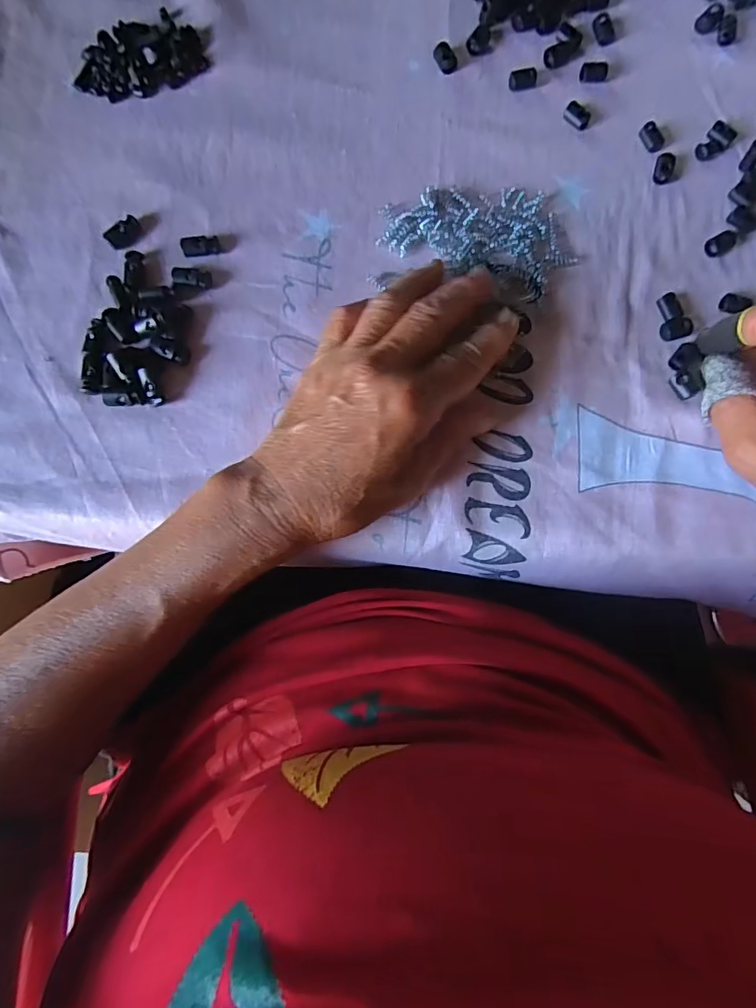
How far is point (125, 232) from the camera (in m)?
0.279
